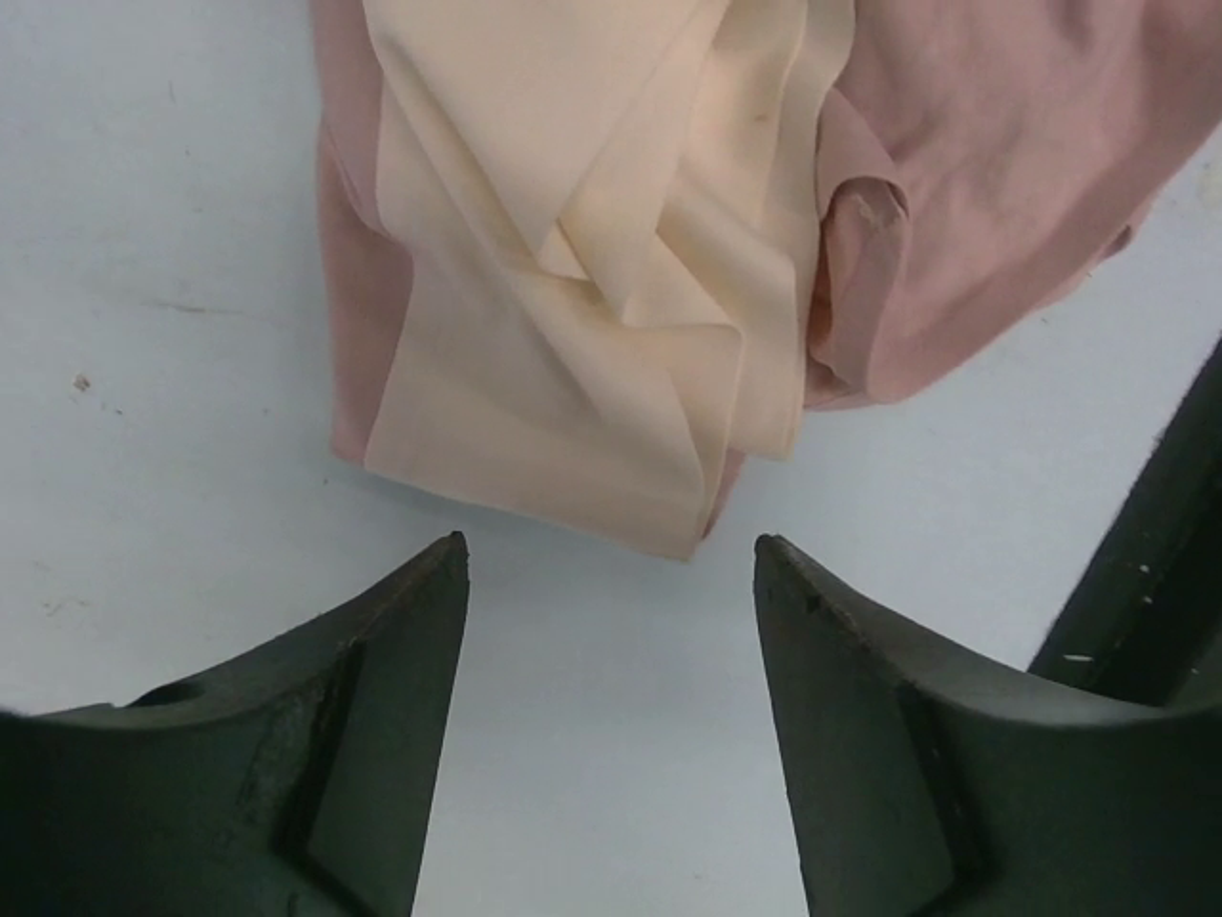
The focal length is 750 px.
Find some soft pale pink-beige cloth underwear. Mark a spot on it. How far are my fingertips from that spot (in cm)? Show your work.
Where the fingertips would meet: at (608, 553), depth: about 14.9 cm
Soft pale pink-beige cloth underwear: at (575, 195), depth: about 11.7 cm
Forward = object depth - fingertip depth = 11.7 - 14.9 = -3.2 cm
Right of the fingertips: about -0.5 cm
Down from the fingertips: about -6.0 cm
Straight-line distance = sqrt(forward^2 + right^2 + down^2) = sqrt((-3.2)^2 + (-0.5)^2 + (-6.0)^2) = 6.8 cm
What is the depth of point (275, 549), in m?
0.195
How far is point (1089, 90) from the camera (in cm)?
12.2
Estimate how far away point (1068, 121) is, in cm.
12.4
